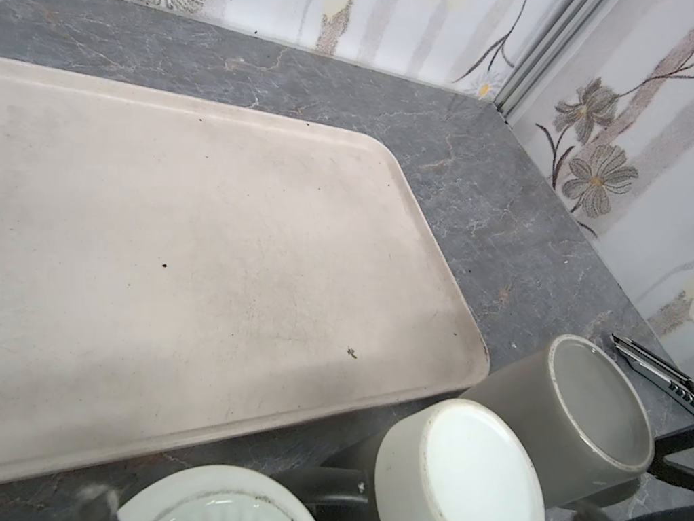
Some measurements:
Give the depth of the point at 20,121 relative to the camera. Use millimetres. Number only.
302

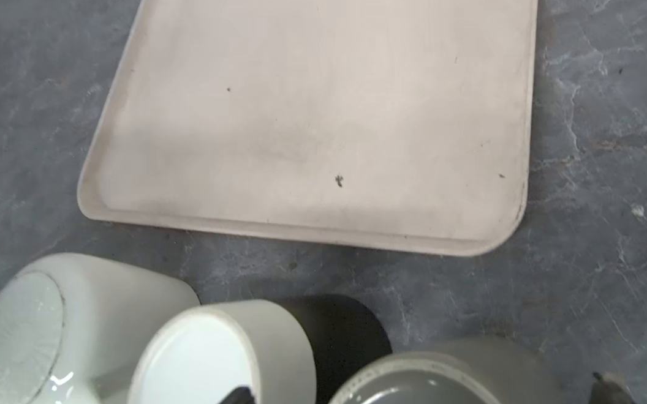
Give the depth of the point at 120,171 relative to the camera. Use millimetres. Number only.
414

